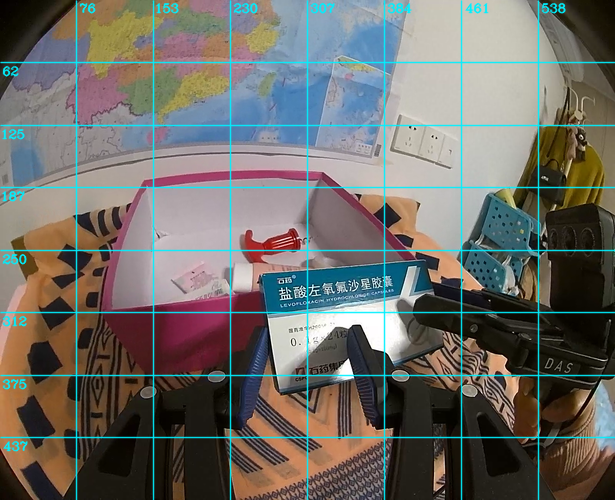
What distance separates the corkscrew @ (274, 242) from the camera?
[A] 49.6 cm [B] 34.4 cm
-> B
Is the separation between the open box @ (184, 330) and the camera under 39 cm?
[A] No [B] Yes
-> B
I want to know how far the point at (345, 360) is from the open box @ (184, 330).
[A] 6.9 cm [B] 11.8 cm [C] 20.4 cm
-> B
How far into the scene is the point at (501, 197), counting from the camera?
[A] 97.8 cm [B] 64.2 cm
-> B
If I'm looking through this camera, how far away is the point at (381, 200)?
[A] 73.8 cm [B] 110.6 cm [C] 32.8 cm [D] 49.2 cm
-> D
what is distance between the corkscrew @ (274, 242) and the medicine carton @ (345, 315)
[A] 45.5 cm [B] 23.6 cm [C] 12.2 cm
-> B
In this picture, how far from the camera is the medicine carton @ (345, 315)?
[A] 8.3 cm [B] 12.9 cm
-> B
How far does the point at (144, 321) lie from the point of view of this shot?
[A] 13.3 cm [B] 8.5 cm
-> A
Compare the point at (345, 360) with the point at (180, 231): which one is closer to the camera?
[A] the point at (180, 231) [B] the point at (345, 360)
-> B
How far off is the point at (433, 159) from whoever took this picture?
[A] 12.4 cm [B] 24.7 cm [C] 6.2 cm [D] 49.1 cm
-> D
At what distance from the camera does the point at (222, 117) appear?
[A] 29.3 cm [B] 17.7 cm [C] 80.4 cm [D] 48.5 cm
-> A
